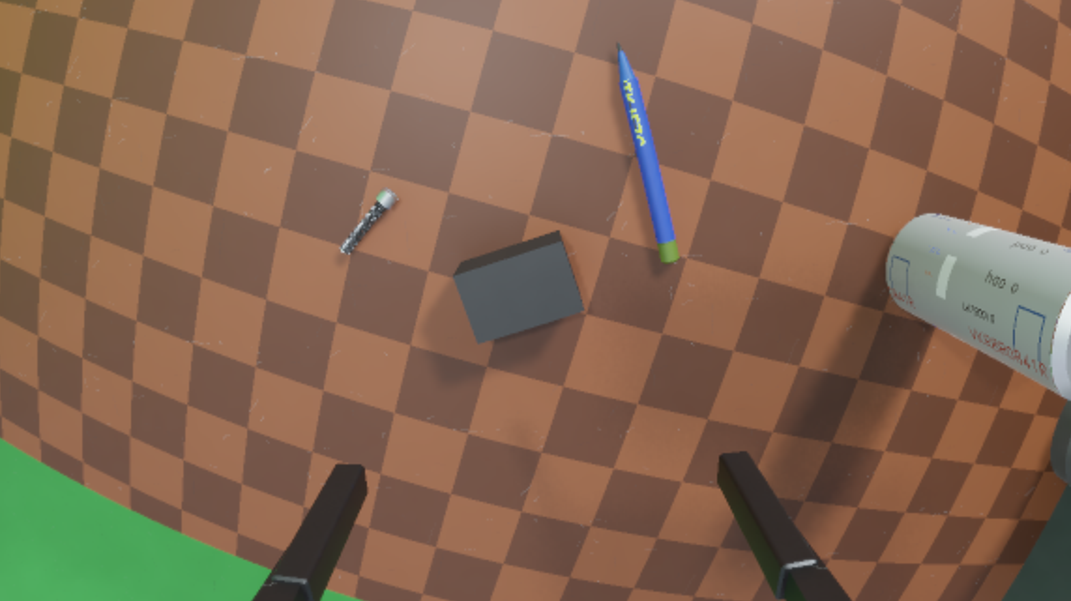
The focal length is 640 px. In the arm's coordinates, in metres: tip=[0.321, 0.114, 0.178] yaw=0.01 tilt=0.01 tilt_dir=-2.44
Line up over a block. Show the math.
Block: pixel (517, 287)
Going straight down, the gripper lands at: (540, 296)
Offset right in the picture ≈ -0.010 m
Offset up in the picture ≈ 0.004 m
Picture right, in the arm's axes = (cos(yaw), sin(yaw)) = (cos(0.01), sin(0.01)) = (1.000, 0.010)
Picture up, in the arm's axes = (-sin(yaw), cos(yaw)) = (-0.010, 1.000)
Move = offset right × picture right + offset up × picture up = -0.010 × (1.000, 0.010) + 0.004 × (-0.010, 1.000) = (-0.010, 0.004) m
Target = tip + move = (0.321, 0.114) + (-0.010, 0.004) = (0.311, 0.118) m
Distance to move = √((-0.010)² + 0.004²) = 0.011 m
Lined up before the move (within 0.02 m)? 0.011 < 0.02, so yes
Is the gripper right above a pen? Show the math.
Pen: pixel (646, 160)
Going straight down, the gripper lands at: (540, 296)
Offset right in the picture ≈ 0.049 m
Offset up in the picture ≈ 0.055 m
Picture right, in the arm's axes = (cos(yaw), sin(yaw)) = (cos(0.01), sin(0.01)) = (1.000, 0.010)
Picture up, in the arm's axes = (-sin(yaw), cos(yaw)) = (-0.010, 1.000)
Move = offset right × picture right + offset up × picture up = 0.049 × (1.000, 0.010) + 0.055 × (-0.010, 1.000) = (0.048, 0.055) m
Target = tip + move = (0.321, 0.114) + (0.048, 0.055) = (0.369, 0.169) m
Distance to move = √(0.048² + 0.055²) = 0.073 m
Lined up (within 0.02 m)? 0.073 ≥ 0.02, so no
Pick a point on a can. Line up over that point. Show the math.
Can: pixel (1019, 300)
Going straight down, the gripper lands at: (540, 296)
Offset right in the picture ≈ 0.176 m
Offset up in the picture ≈ 0.007 m
Picture right, in the arm's axes = (cos(yaw), sin(yaw)) = (cos(0.01), sin(0.01)) = (1.000, 0.010)
Picture up, in the arm's axes = (-sin(yaw), cos(yaw)) = (-0.010, 1.000)
Move = offset right × picture right + offset up × picture up = 0.176 × (1.000, 0.010) + 0.007 × (-0.010, 1.000) = (0.176, 0.009) m
Target = tip + move = (0.321, 0.114) + (0.176, 0.009) = (0.497, 0.123) m
Distance to move = √(0.176² + 0.009²) = 0.176 m
Lined up before the move (within 0.02 m)? 0.176 ≥ 0.02, so no
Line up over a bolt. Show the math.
Bolt: pixel (369, 219)
Going straight down, the gripper lands at: (540, 296)
Offset right in the picture ≈ -0.077 m
Offset up in the picture ≈ 0.031 m
Picture right, in the arm's axes = (cos(yaw), sin(yaw)) = (cos(0.01), sin(0.01)) = (1.000, 0.010)
Picture up, in the arm's axes = (-sin(yaw), cos(yaw)) = (-0.010, 1.000)
Move = offset right × picture right + offset up × picture up = -0.077 × (1.000, 0.010) + 0.031 × (-0.010, 1.000) = (-0.077, 0.030) m
Target = tip + move = (0.321, 0.114) + (-0.077, 0.030) = (0.244, 0.144) m
Distance to move = √((-0.077)² + 0.030²) = 0.083 m
Lined up before the move (within 0.02 m)? 0.083 ≥ 0.02, so no
